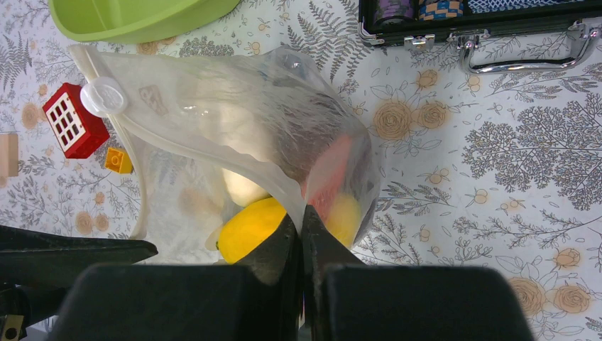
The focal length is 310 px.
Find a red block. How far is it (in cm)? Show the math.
Pixel: (78, 128)
Endpoints: (58, 89), (91, 153)
Span in the image = √((91 - 58)² + (153 - 89)²) = 72 px
Actual span ≈ 10.4 cm
Depth = focal length · actual span / span in the image = 310 · 10.4 / 72 = 44.8 cm
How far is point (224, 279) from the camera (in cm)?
3.4
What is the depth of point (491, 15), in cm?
27.2
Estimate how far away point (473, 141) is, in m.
0.313
